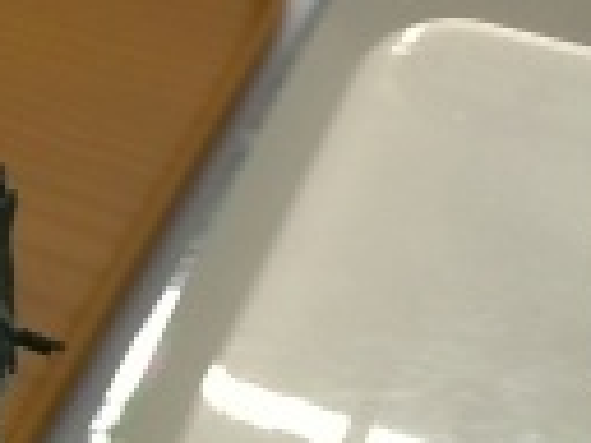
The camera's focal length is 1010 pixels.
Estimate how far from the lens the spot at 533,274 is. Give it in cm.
Around 19 cm
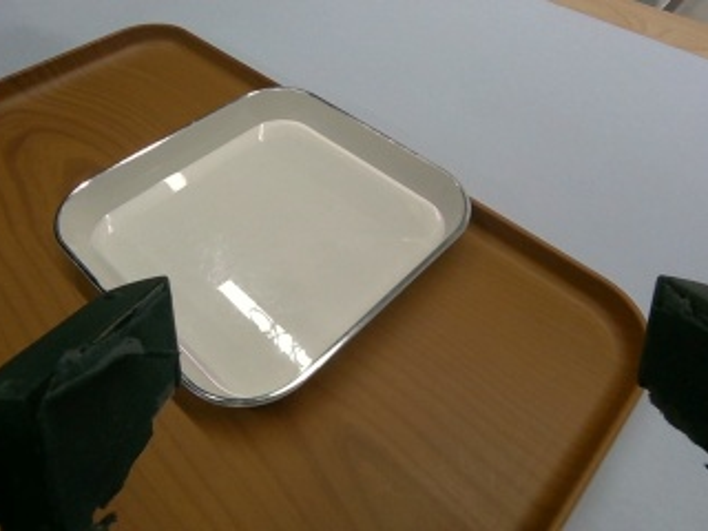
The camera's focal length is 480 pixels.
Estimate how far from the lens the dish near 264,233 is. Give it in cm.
Around 24 cm
